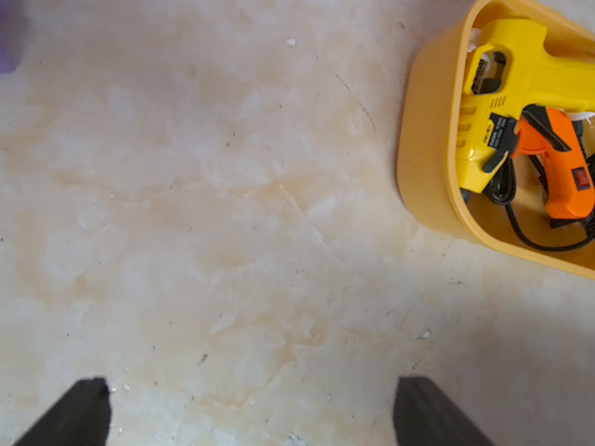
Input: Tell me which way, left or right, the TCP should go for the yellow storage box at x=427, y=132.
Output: Right.
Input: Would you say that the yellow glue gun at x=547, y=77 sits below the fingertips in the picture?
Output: No.
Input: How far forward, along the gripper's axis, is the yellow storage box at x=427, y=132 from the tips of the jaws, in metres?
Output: About 0.185 metres.
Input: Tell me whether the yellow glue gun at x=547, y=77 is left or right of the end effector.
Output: Right.
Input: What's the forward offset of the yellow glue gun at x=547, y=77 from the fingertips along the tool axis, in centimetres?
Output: About 18.9 centimetres.
